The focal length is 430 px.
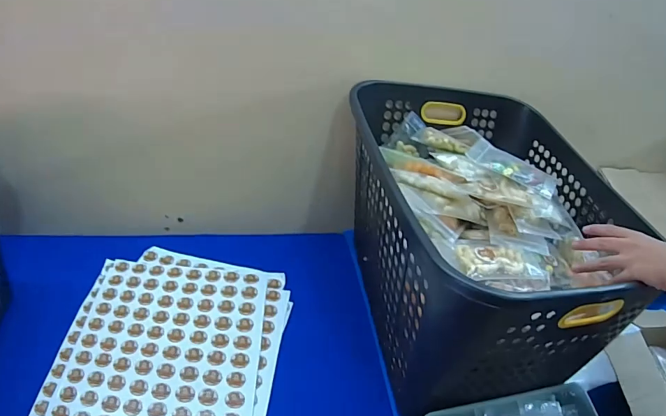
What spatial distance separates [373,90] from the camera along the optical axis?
77.9 cm

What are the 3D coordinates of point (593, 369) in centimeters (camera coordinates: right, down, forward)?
(53.0, 30.6, 69.3)

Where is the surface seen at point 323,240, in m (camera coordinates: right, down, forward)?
(-0.022, 0.071, 0.955)

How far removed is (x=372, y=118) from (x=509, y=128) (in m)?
0.30

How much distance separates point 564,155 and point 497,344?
0.47 metres

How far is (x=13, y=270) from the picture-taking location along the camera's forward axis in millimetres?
719

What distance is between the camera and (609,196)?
0.62 meters

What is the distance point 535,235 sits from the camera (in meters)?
0.61

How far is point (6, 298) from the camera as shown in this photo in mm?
632

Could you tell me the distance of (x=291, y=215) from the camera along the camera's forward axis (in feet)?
3.04

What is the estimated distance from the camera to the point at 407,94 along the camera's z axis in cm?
80.5

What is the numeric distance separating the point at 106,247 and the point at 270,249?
36.4cm

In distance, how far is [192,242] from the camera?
2.954ft

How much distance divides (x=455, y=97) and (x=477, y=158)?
0.17 m

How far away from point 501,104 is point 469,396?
583 millimetres

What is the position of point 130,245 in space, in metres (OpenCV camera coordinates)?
(-0.440, 0.081, 0.862)

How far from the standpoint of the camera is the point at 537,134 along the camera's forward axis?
0.81m

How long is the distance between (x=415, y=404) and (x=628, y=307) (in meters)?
0.32
